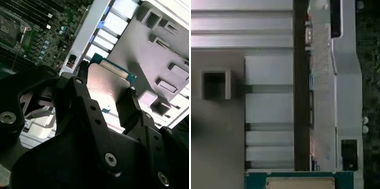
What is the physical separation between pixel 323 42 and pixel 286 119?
0.145 m

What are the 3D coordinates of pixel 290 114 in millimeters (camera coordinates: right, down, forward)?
(5, 21, 398)

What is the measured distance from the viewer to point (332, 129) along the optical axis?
239 mm

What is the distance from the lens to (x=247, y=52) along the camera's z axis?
398mm

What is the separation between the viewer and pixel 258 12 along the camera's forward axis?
398 millimetres

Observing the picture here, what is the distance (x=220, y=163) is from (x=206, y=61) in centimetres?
10.7

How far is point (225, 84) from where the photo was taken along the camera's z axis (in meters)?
0.352

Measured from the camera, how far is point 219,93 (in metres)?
0.378

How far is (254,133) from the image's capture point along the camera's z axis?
1.301 ft

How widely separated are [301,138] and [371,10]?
0.147m

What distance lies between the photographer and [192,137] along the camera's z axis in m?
0.389

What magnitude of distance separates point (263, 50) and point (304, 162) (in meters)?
0.124

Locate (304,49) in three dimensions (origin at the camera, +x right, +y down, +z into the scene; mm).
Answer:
(19, -45, 377)

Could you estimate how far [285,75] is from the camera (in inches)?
15.67

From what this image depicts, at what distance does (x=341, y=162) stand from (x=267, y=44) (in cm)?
20.0

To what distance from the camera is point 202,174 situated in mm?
390

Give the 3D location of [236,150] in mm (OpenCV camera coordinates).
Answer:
(-51, 58, 392)
